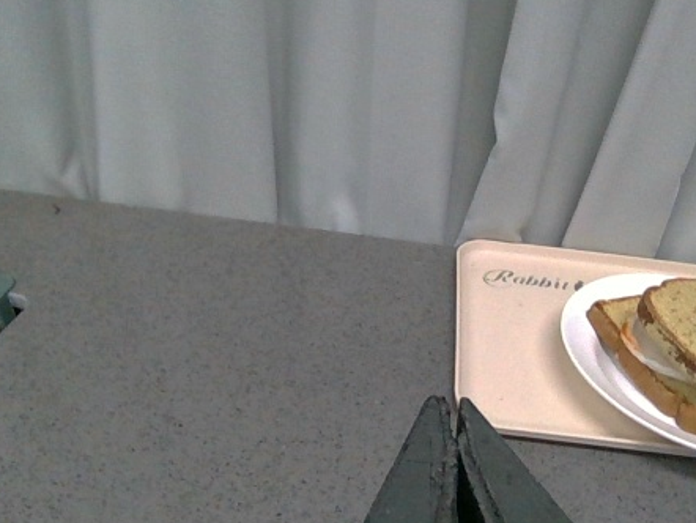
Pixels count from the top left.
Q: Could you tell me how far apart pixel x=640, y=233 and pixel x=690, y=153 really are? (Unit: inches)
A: around 3.7 in
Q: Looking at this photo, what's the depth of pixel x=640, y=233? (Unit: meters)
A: around 0.631 m
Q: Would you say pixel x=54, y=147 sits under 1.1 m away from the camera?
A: yes
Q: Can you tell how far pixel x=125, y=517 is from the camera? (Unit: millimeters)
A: around 378 mm
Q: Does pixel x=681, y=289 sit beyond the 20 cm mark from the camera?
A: yes
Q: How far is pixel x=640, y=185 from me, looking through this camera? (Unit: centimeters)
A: around 59.9 cm
